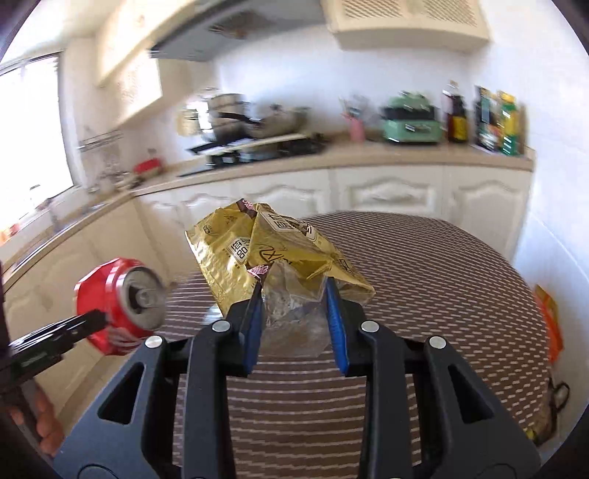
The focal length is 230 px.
- deeper of the gold snack bag @ [272, 247] and the surface at [165, 57]: the surface at [165, 57]
- greater camera distance (the surface at [309, 77], the table @ [442, 280]): the surface at [309, 77]
- direct distance the gold snack bag @ [272, 247]–the table @ [442, 280]: 26.3 centimetres
- measured distance the surface at [401, 107] to the surface at [117, 144]: 208.8 centimetres
- sensor-to-surface at [401, 107] distance: 68.2 centimetres
- the surface at [117, 144] observed depth: 141.9 centimetres
- sensor-to-surface at [166, 86] distance: 111.7 centimetres
